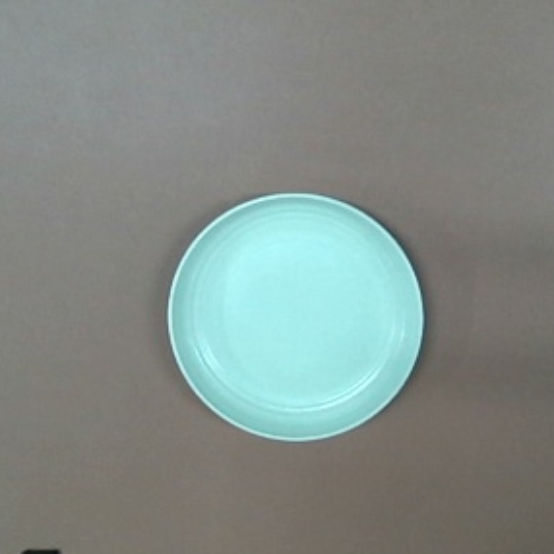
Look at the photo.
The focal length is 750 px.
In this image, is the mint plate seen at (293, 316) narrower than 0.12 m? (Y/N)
N
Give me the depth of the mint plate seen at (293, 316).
About 0.608 m
